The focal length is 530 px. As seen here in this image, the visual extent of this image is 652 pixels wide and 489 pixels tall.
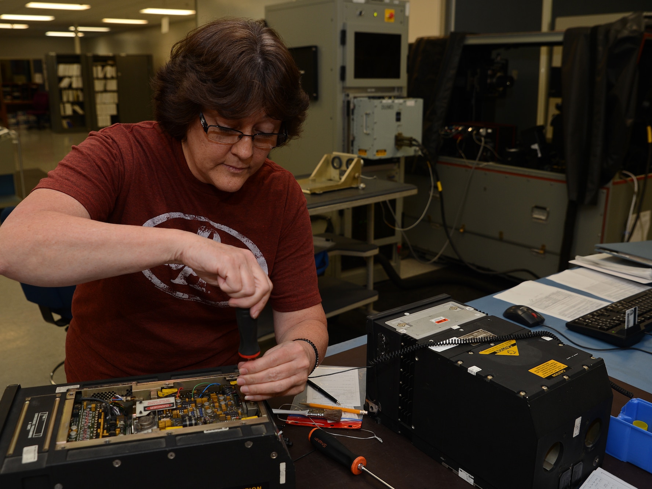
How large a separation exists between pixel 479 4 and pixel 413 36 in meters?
0.66

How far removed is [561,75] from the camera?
314 cm

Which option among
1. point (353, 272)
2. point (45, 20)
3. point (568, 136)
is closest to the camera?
point (568, 136)

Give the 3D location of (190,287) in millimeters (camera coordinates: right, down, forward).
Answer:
(-283, 89, 1117)

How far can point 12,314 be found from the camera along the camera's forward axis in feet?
11.4

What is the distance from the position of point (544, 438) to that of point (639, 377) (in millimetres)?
617

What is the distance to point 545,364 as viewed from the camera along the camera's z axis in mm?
856

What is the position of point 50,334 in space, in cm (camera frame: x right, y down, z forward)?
(-165, 54, 321)

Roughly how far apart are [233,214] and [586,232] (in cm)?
272

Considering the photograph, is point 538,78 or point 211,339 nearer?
point 211,339

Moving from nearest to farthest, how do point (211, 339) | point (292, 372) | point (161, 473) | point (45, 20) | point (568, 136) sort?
point (161, 473) → point (292, 372) → point (211, 339) → point (568, 136) → point (45, 20)

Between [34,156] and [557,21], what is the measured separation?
8.27 meters

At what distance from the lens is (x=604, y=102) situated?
2.94 metres

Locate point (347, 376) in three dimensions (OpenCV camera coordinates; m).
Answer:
(0.05, 0.30, 1.23)

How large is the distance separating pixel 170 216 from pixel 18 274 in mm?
343

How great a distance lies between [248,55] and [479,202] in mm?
3095

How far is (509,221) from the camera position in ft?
11.8

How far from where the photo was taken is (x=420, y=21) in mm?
4998

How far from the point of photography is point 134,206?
42.1 inches

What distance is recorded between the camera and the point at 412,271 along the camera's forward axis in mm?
4165

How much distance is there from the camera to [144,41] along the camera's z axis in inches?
385

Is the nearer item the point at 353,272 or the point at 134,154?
the point at 134,154

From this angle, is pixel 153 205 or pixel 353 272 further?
pixel 353 272
